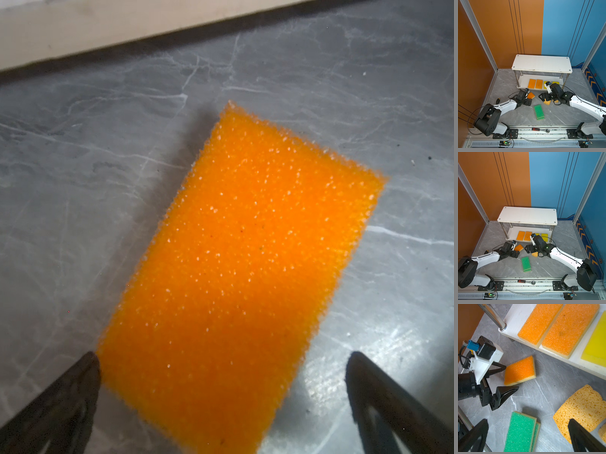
left/right + up/down from the gripper axis to the orange-topped rectangular foam sponge located at (239,275)
No need to be exact.
Answer:
7 millimetres to the right, 29 millimetres up
How much farther forward along the gripper's axis is the orange-topped rectangular foam sponge located at (239,275) than the fingertips? No need to be exact.
Answer:
15 millimetres
